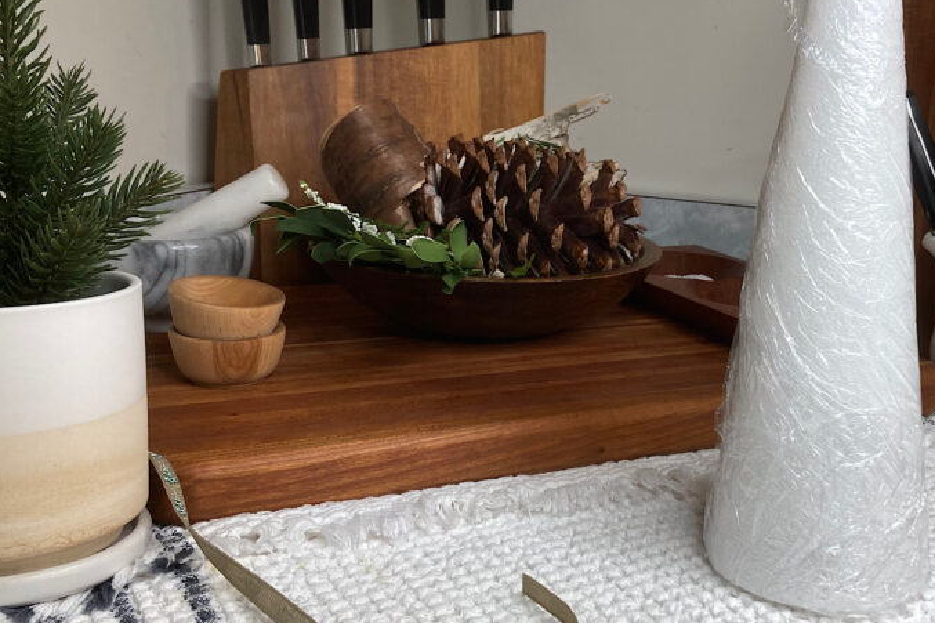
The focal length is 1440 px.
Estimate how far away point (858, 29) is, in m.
0.739
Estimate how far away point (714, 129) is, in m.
1.363
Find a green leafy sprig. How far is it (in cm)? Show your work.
Position in the image: (379, 241)
Edges: (260, 217), (529, 271)
Size in the image = √((529 - 260)² + (271 - 217)²) = 274 px
Real size ≈ 19.7 cm
Distance = focal length × real size / size in the image = 1440 × 19.7 / 274 = 103.5 cm
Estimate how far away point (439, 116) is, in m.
1.303
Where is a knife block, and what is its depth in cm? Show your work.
Position in the image: (340, 87)
Edges: (216, 166), (543, 50)
Size in the image = √((543 - 216)² + (166 - 50)²) = 347 px
Real size ≈ 30.4 cm
Distance = focal length × real size / size in the image = 1440 × 30.4 / 347 = 126.2 cm
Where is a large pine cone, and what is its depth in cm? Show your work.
Position in the image: (531, 206)
Edges: (426, 178), (641, 231)
Size in the image = √((641 - 426)² + (231 - 178)²) = 221 px
Real size ≈ 16.3 cm
Distance = focal length × real size / size in the image = 1440 × 16.3 / 221 = 106.2 cm
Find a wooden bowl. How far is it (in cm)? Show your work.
Position in the image: (490, 299)
Edges: (336, 281), (635, 286)
Size in the image = √((635 - 336)² + (286 - 281)²) = 299 px
Real size ≈ 22.0 cm
Distance = focal length × real size / size in the image = 1440 × 22.0 / 299 = 106.0 cm
